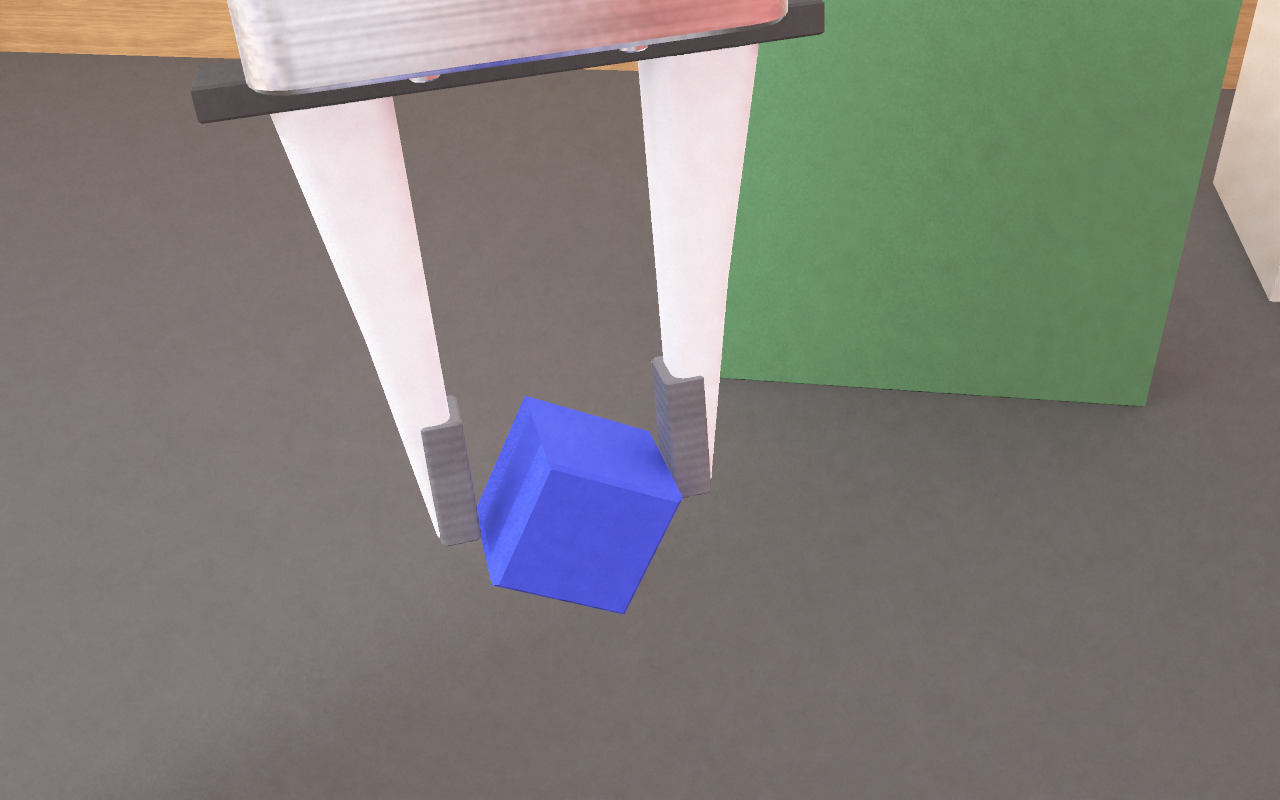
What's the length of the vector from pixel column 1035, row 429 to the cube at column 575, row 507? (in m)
1.68
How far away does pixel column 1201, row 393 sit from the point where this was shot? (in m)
1.88
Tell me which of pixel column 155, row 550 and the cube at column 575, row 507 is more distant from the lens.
pixel column 155, row 550
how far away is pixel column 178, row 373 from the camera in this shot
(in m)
2.01
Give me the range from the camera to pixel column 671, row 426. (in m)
0.25
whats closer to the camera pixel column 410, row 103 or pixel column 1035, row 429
pixel column 1035, row 429
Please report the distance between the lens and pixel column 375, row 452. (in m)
1.82
